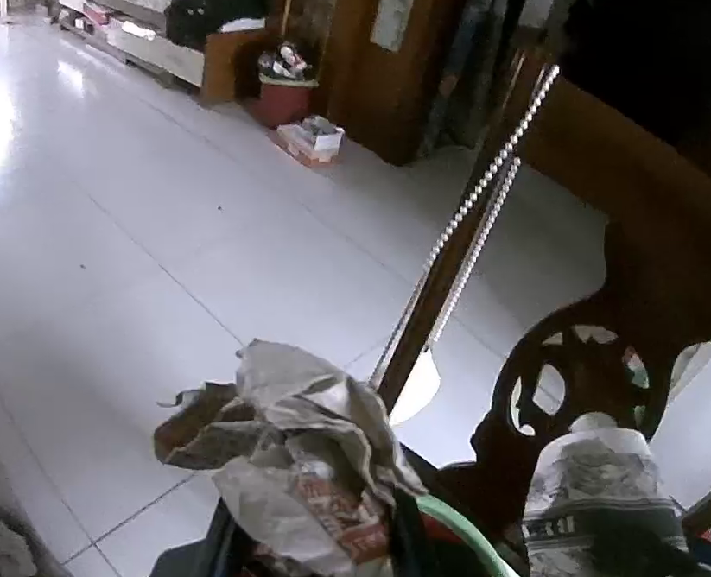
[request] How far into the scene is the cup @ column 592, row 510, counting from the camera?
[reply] Approximately 0.17 meters.
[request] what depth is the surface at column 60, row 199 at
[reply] Approximately 1.64 meters.
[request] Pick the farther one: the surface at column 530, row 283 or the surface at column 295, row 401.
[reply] The surface at column 530, row 283.
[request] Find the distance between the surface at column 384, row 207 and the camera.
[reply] Approximately 2.01 meters.
